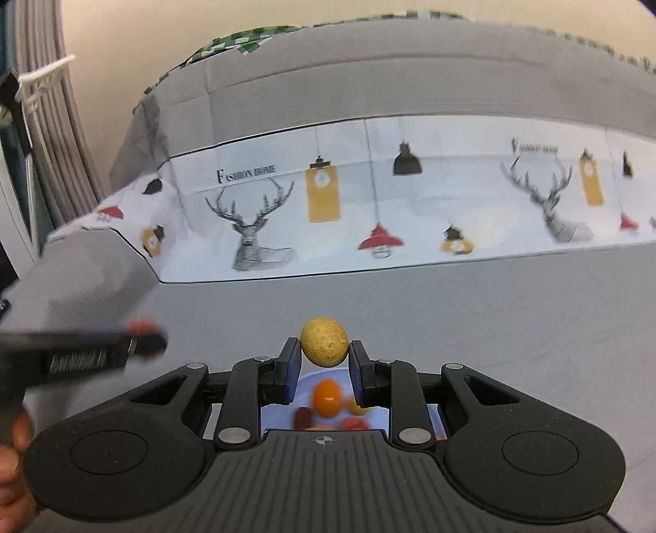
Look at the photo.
What's the range from the camera to the round yellow-brown fruit at (325, 341)?
[A] 14.0 cm [B] 29.7 cm [C] 6.6 cm [D] 3.1 cm
Answer: A
From the camera's point of view, is the surface at (399, 257) or the orange fruit at (327, 397) farther away?
[A] the surface at (399, 257) [B] the orange fruit at (327, 397)
Answer: A
Camera distance of the surface at (355, 28)?
[A] 15.2 cm [B] 47.6 cm [C] 8.6 cm [D] 26.9 cm
Answer: B
Range to the surface at (131, 279)?
[A] 46.5 cm [B] 115.5 cm [C] 73.3 cm
Answer: A
The surface at (326, 422) or the surface at (234, 139): which one is farther away from the camera?
[A] the surface at (326, 422) [B] the surface at (234, 139)
Answer: B
Distance of the surface at (226, 70) from camera < 90 cm?
[A] Yes [B] No
Answer: A
distance from camera to the surface at (249, 254)?
[A] 170.8 cm [B] 99.3 cm [C] 33.6 cm [D] 57.7 cm
Answer: D
